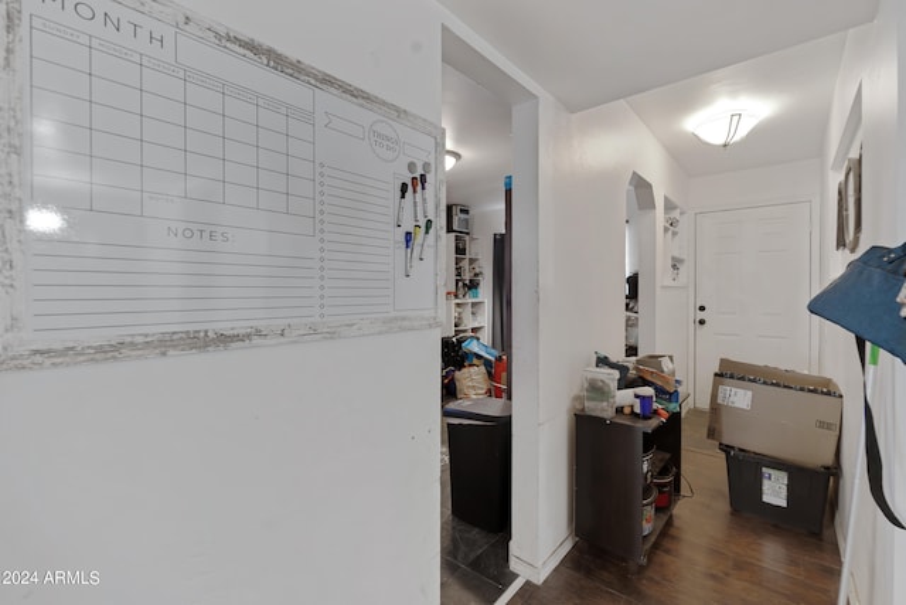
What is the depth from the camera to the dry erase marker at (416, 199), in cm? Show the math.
Edges: (415, 175), (417, 224)
True size across the line of sight ≈ 13.7 cm
Size in the image = √((417 - 415)² + (224 - 175)²) = 49 px
Focal length ≈ 410 px
Depth = focal length × true size / size in the image = 410 × 13.7 / 49 = 114.6 cm
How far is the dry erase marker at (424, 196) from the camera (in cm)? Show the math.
Edges: (422, 171), (426, 221)
True size across the line of sight ≈ 14.5 cm
Size in the image = √((426 - 422)² + (221 - 171)²) = 50 px
Depth = focal length × true size / size in the image = 410 × 14.5 / 50 = 118.9 cm
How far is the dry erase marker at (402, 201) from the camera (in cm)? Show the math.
Edges: (405, 181), (397, 227)
True size across the line of sight ≈ 12.9 cm
Size in the image = √((405 - 397)² + (227 - 181)²) = 47 px
Depth = focal length × true size / size in the image = 410 × 12.9 / 47 = 112.5 cm
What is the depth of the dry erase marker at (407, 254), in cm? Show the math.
Edges: (408, 230), (408, 277)
True size across the line of sight ≈ 13.0 cm
Size in the image = 277 - 230 = 47 px
Depth = focal length × true size / size in the image = 410 × 13.0 / 47 = 113.4 cm
